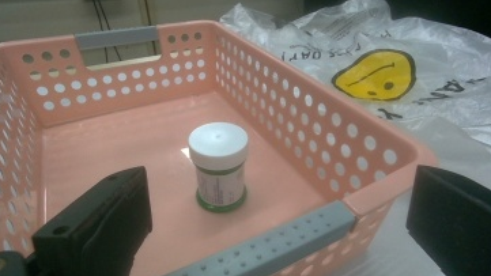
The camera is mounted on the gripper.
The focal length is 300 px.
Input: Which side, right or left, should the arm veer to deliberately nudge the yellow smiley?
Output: Right.
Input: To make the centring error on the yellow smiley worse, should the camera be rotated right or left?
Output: Left.
